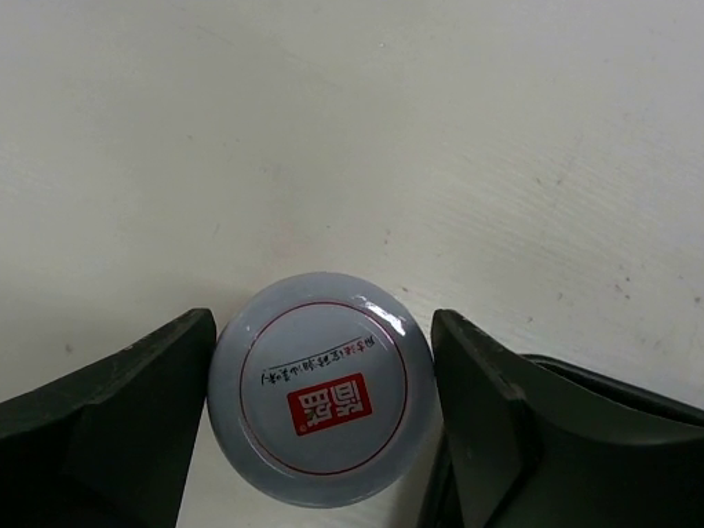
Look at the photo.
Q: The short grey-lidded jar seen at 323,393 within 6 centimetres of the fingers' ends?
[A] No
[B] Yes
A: [B]
